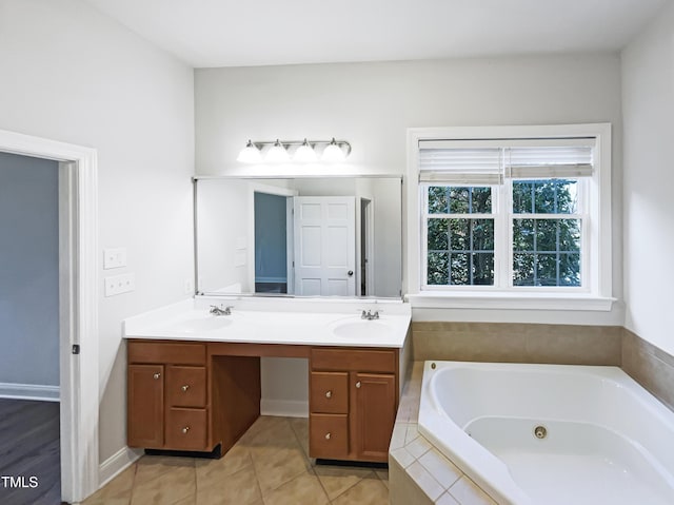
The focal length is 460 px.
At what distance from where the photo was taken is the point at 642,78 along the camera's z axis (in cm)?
271

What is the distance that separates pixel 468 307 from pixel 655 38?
6.21ft

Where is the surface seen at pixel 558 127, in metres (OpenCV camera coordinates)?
(1.48, -0.84, 3.08)

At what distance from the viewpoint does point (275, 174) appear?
132 inches

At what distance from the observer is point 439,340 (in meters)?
3.22

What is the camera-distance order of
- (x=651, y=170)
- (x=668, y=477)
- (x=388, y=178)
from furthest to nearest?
(x=388, y=178) > (x=651, y=170) > (x=668, y=477)

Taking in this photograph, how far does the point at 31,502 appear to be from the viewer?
2.32 meters

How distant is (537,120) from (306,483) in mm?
2701

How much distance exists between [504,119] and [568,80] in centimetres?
47

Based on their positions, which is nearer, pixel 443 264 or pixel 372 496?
pixel 372 496

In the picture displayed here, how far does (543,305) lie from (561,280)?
0.30 m

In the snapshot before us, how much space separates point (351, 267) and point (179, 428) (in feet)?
4.92

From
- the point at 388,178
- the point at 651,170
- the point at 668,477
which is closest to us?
the point at 668,477

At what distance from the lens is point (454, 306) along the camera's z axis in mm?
3193

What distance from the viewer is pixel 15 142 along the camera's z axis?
1.93 meters

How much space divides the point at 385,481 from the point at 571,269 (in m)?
1.96

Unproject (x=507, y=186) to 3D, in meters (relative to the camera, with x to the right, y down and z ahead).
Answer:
(1.20, -0.47, 3.26)

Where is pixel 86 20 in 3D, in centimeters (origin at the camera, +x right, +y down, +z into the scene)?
(-127, -117, 233)

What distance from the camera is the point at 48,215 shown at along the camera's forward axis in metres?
3.64

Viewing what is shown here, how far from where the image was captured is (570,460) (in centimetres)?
266

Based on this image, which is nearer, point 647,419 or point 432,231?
point 647,419

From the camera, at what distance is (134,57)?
8.93ft
